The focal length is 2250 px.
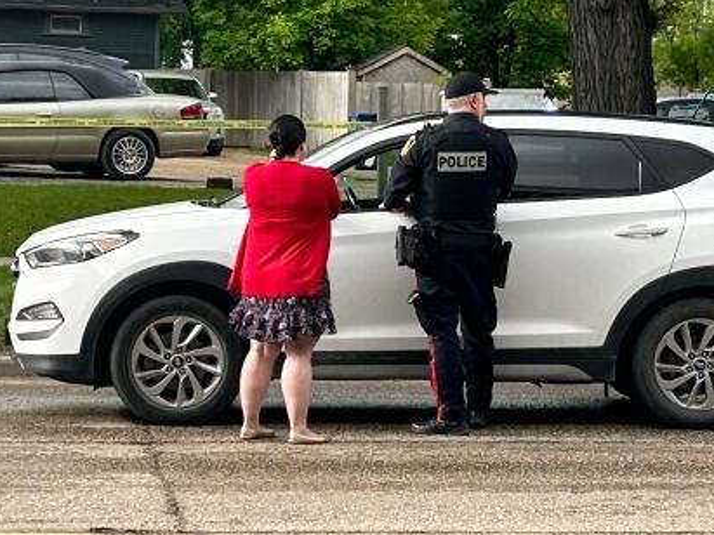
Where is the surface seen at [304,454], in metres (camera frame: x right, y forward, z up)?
(-0.25, 10.92, -0.91)

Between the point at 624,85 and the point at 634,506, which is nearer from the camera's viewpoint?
the point at 634,506

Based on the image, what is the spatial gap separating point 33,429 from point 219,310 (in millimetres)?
1145

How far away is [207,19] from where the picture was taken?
57.2 metres

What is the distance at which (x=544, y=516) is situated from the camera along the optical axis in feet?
30.3

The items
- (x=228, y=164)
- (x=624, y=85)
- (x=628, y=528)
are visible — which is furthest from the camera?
(x=228, y=164)

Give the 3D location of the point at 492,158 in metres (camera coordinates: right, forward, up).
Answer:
(0.69, 11.41, 0.55)

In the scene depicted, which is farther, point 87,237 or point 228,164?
point 228,164

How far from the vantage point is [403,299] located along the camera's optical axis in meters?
11.8

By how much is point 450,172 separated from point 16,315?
245 cm

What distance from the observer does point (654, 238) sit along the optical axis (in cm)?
1186

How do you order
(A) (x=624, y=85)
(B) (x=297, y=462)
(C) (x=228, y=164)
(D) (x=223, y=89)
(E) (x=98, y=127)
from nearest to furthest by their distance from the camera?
(B) (x=297, y=462) → (A) (x=624, y=85) → (E) (x=98, y=127) → (C) (x=228, y=164) → (D) (x=223, y=89)

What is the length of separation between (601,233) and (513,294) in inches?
22.4

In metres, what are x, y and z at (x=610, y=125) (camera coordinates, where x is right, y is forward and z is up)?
(1.38, 12.24, 0.77)

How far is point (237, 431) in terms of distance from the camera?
1171 centimetres

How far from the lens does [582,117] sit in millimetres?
12318

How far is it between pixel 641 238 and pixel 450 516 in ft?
10.2

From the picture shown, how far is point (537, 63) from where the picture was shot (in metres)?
69.9

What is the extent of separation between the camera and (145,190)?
25.8m

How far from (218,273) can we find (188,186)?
15.8m

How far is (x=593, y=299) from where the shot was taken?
1183 centimetres

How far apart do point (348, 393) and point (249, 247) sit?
8.97ft

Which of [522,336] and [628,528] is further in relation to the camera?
[522,336]
